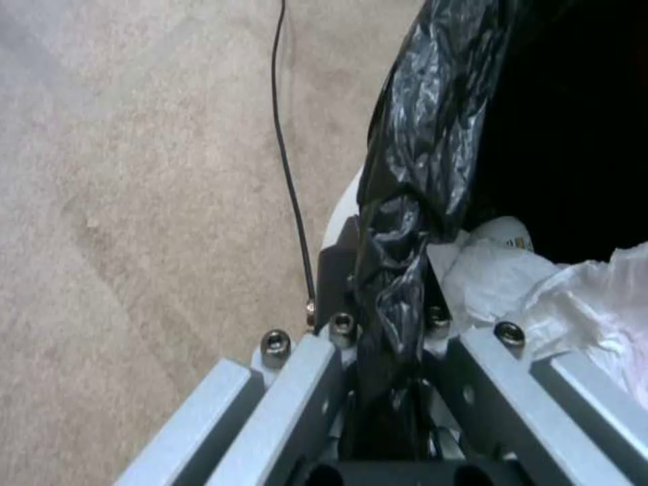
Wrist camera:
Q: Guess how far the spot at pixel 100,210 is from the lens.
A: around 0.452 m
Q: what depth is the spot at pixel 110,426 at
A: around 0.335 m
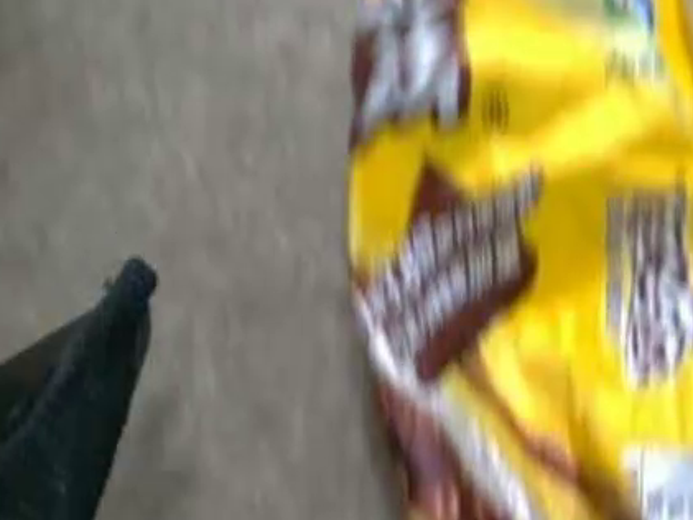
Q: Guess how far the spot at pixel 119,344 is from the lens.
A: around 0.112 m
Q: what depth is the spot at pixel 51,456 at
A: around 0.093 m
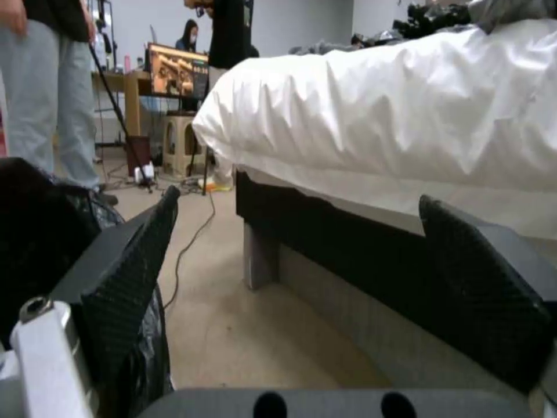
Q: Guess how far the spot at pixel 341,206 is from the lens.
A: around 0.526 m
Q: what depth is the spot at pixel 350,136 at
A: around 0.465 m
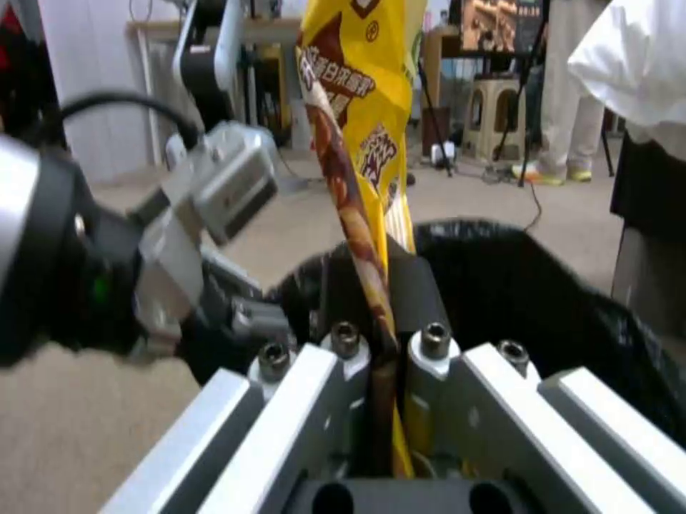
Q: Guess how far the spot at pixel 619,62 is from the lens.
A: around 0.571 m
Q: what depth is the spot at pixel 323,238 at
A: around 1.210 m
